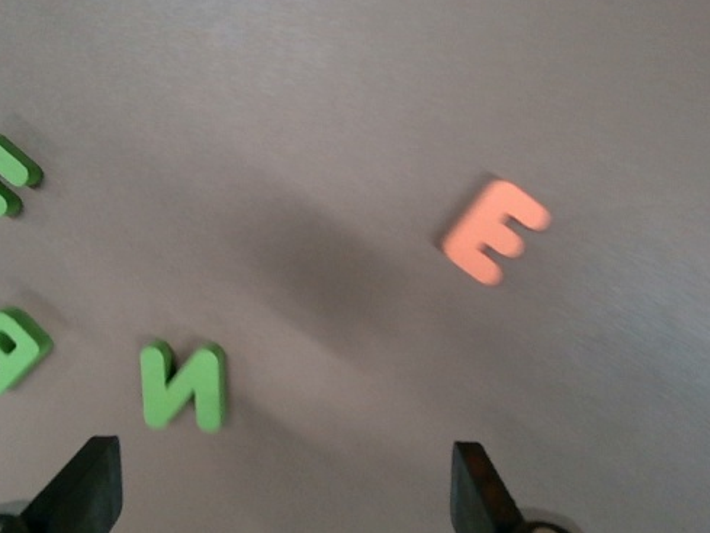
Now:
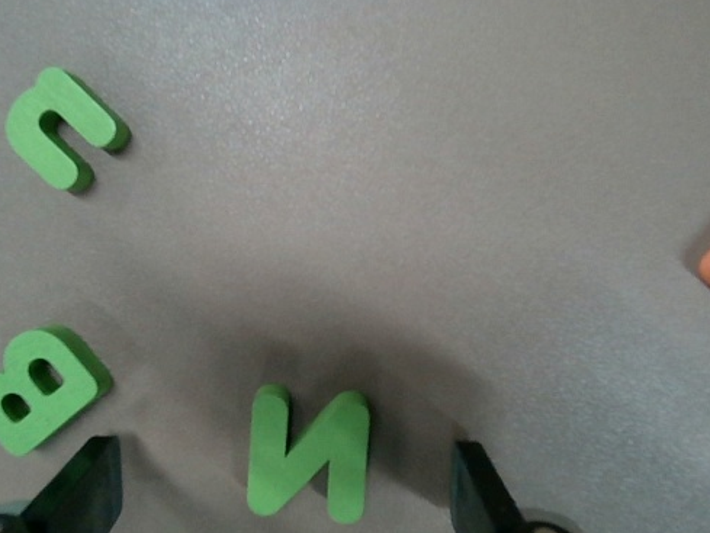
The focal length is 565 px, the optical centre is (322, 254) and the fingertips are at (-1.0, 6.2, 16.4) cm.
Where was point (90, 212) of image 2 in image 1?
[22, 229]
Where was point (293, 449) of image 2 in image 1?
[171, 384]
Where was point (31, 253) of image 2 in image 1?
out of view
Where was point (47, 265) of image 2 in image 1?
out of view
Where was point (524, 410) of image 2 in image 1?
[331, 353]
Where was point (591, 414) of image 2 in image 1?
[379, 354]
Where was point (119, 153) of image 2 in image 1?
[37, 186]
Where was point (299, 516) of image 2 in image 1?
[179, 427]
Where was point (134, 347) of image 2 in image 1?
[63, 318]
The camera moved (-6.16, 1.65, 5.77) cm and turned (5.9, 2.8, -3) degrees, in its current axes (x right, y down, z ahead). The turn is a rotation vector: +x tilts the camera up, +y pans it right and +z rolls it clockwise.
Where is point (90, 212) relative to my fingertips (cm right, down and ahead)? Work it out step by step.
In image 1: (22, 229)
Lens distortion: small
With the camera's turn undone = (22, 229) rotated by (-5.9, -2.8, 3) degrees = (-14, 270)
Disparity in x = -14 - 90 = -104 px
Pixels from centre = -14 - 322 = -336 px
Depth = (focal length · move right - pixels from centre · move ahead) / disparity = (565 · (-6.16) - (-336) · 5.77) / (-104) = (-3480.4 - (-1938.72)) / (-104) = -1541.68 / (-104) = 14.8 cm
Right of the camera = (x - centre x) · depth / focal length = (90 - 322) · 14.8 / 565 = -6.1 cm
Down from the camera = (y - centre y) · depth / focal length = (212 - 254) · 14.8 / 565 = -1.1 cm
Offset = (right, down, depth) - fingertips = (-6.1, -1.1, 14.8) - (-1.0, 6.2, 16.4) = (-5.1, -7.3, -1.6) cm
Would closing now pinch that exact spot? no
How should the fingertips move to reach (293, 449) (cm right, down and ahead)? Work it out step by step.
In image 1: (171, 384)
Lens distortion: small
With the camera's turn undone = (171, 384) rotated by (-5.9, -2.8, 3) degrees = (128, 440)
Disparity in x = 128 - 293 = -165 px
Pixels from centre = 128 - 322 = -194 px
Depth = (focal length · move right - pixels from centre · move ahead) / disparity = (565 · (-6.16) - (-194) · 5.77) / (-165) = (-3480.4 - (-1119.38)) / (-165) = -2361.02 / (-165) = 14.3 cm
Right of the camera = (x - centre x) · depth / focal length = (293 - 322) · 14.3 / 565 = -0.7 cm
Down from the camera = (y - centre y) · depth / focal length = (449 - 254) · 14.3 / 565 = 4.9 cm
Offset = (right, down, depth) - fingertips = (-0.7, 4.9, 14.3) - (-1.0, 6.2, 16.4) = (0.3, -1.3, -2.1) cm
Would closing now pinch that exact spot? maybe
